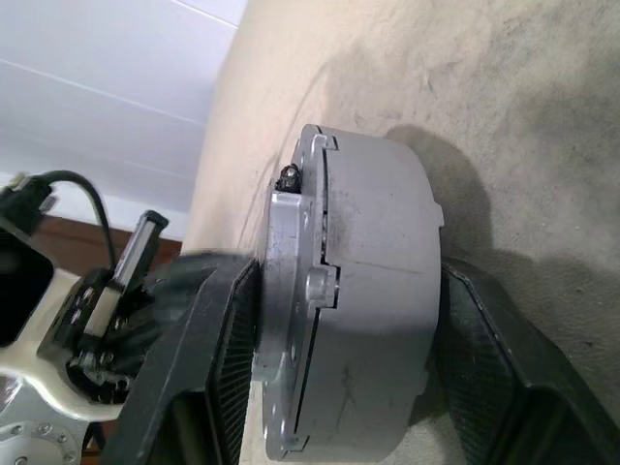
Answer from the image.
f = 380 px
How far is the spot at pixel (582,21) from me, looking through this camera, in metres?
It's roughly 0.081m from the lens.

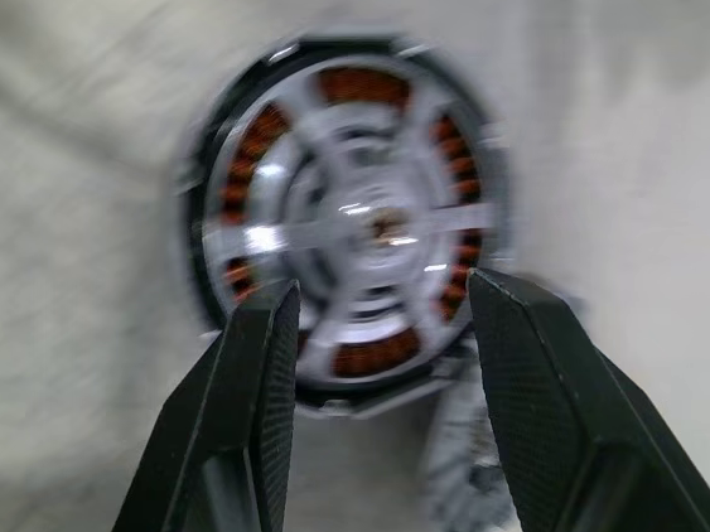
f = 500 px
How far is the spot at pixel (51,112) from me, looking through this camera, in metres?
It's roughly 0.107m from the lens.

